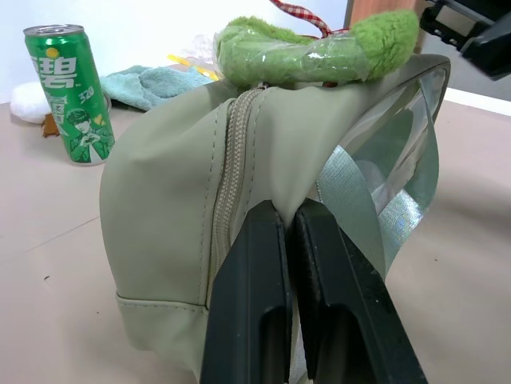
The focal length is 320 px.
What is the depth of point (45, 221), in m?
0.282
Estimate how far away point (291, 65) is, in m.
0.114
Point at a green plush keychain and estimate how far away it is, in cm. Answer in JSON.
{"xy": [258, 51], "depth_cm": 11.9}
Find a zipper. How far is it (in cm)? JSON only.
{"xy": [238, 111], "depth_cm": 10.7}
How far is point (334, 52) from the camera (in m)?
0.108
